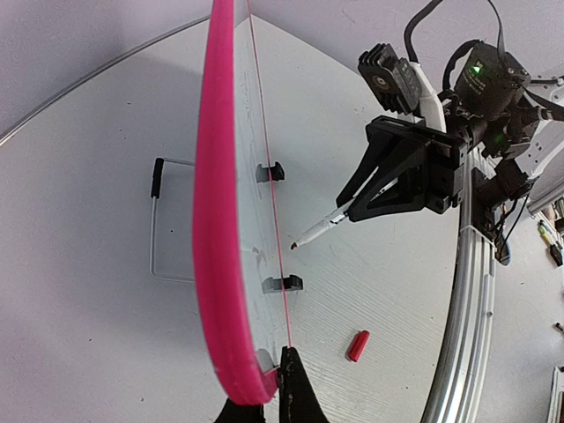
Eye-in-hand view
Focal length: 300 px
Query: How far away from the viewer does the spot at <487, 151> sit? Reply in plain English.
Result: Looking through the camera, the spot at <487, 151> is about 11.3 in away.
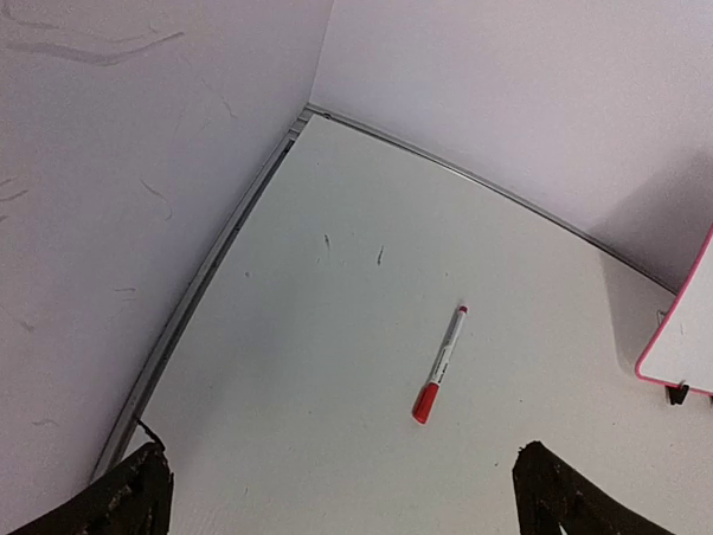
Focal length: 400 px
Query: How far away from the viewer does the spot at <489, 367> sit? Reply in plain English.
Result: Looking through the camera, the spot at <489, 367> is about 16.7 in away.
